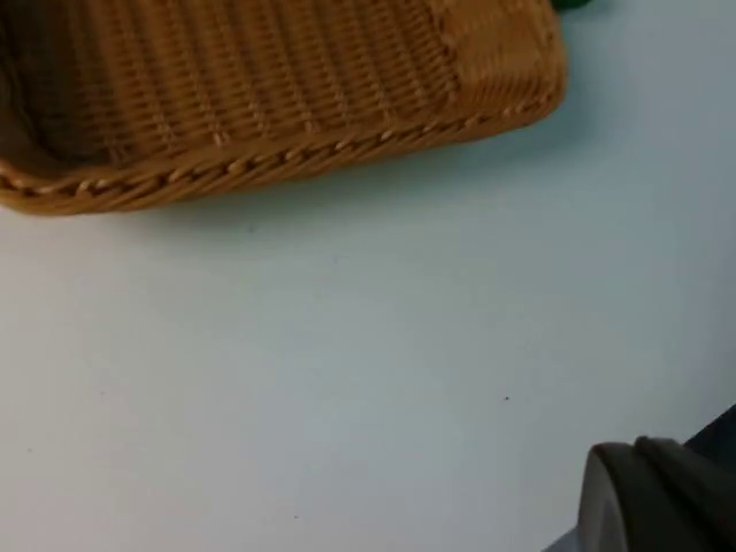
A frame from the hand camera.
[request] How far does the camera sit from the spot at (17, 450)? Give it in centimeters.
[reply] The depth is 30.1 cm.
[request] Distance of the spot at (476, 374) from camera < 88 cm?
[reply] yes
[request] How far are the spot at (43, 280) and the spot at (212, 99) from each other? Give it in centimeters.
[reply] 12.3 cm or so.
